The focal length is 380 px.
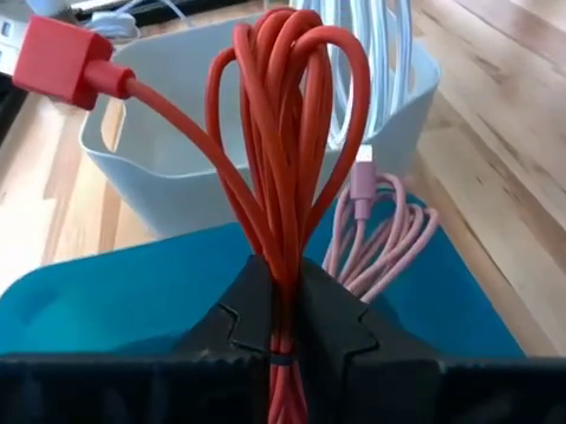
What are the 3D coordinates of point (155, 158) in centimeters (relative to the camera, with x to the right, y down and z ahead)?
(-10.2, -4.2, 29.8)

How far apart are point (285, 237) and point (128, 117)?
22.3 centimetres

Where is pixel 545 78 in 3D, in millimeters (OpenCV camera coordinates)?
(207, -106, 323)

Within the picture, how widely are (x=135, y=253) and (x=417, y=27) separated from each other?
0.38m

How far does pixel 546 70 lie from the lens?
0.33m

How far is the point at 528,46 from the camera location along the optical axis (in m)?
0.36

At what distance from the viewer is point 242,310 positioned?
0.240 ft

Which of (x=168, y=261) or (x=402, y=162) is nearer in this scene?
(x=168, y=261)

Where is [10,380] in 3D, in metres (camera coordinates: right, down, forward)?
(-0.025, 0.016, 0.033)

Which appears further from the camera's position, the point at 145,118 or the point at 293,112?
the point at 145,118

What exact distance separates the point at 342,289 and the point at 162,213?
16.1cm

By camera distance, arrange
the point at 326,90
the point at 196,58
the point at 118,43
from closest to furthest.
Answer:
the point at 326,90, the point at 196,58, the point at 118,43

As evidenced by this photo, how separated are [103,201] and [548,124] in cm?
33.1

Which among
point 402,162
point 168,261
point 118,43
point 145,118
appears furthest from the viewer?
point 118,43

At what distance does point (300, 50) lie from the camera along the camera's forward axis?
0.08 metres

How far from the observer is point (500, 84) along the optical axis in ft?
1.06

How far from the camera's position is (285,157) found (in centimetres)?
8.6

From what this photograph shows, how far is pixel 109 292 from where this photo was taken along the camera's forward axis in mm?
176

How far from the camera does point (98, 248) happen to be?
25.6 centimetres

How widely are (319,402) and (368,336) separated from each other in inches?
0.80

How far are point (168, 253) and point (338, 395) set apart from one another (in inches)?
5.01

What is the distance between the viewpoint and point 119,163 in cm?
19.6

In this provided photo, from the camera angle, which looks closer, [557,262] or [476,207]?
[557,262]
